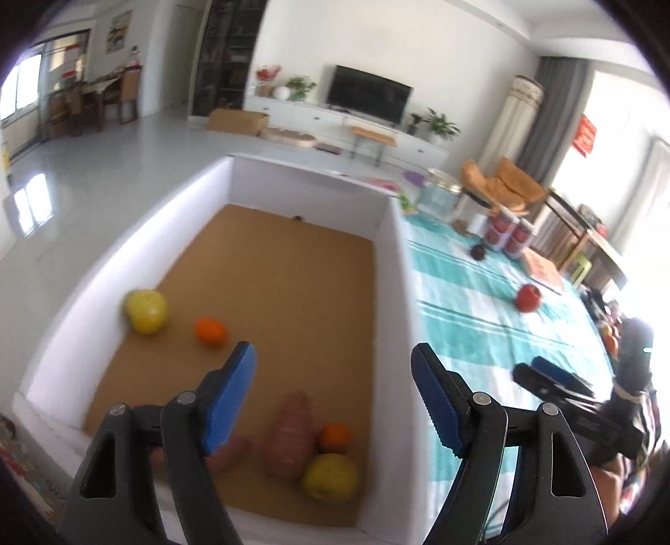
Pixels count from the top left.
camera to the surface at (200, 90) distance pls 2243 mm or so.
depth from camera for the surface at (482, 220) Roughly 593 mm.
how far away is the surface at (157, 235) from the camera in this shot Maybe 252 mm.
Tell me the distance between the camera and the surface at (501, 138). Looks like 2074 mm.
Depth check: is the surface at (344, 206) in front of the surface at (407, 77) from the camera's point of view? yes
